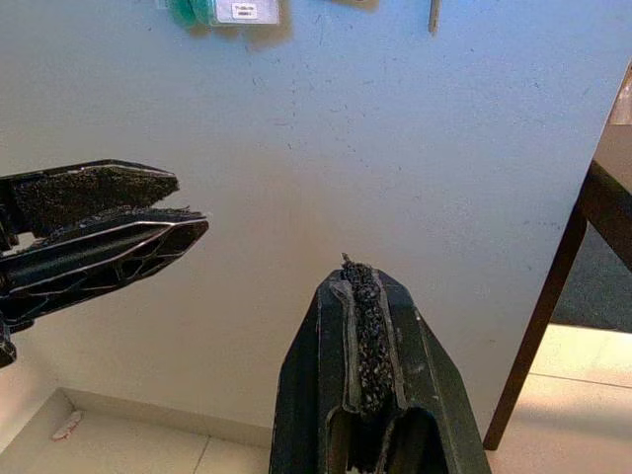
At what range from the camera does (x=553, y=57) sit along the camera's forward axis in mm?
348

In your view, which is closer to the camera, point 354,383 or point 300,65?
point 354,383

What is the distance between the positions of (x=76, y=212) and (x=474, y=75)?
1.137ft

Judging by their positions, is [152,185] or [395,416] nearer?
[395,416]

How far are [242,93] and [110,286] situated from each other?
32.3cm

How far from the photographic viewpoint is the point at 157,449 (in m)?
0.862

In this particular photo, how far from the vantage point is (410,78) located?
38.1cm

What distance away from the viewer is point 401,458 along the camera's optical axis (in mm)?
71

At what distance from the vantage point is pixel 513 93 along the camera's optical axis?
1.214 ft

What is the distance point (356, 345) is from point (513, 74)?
1.222 feet

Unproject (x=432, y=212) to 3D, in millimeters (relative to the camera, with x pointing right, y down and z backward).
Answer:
(131, -24, -454)

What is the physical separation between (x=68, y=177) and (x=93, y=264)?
0.052 metres

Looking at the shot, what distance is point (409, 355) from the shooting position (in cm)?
7.3

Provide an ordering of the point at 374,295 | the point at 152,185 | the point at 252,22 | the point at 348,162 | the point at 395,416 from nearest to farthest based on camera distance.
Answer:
1. the point at 395,416
2. the point at 374,295
3. the point at 152,185
4. the point at 252,22
5. the point at 348,162

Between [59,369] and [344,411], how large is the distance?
980mm

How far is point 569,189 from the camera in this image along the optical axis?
0.409 meters

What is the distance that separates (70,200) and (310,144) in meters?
0.300

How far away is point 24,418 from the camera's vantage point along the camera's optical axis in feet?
2.778

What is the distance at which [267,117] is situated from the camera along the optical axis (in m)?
0.429

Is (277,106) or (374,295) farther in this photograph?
(277,106)

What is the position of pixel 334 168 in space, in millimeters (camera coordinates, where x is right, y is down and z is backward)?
(20, -73, -448)

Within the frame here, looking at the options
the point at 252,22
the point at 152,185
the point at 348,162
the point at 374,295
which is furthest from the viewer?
the point at 348,162

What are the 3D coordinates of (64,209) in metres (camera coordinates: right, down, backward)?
(-0.106, -0.010, -0.168)
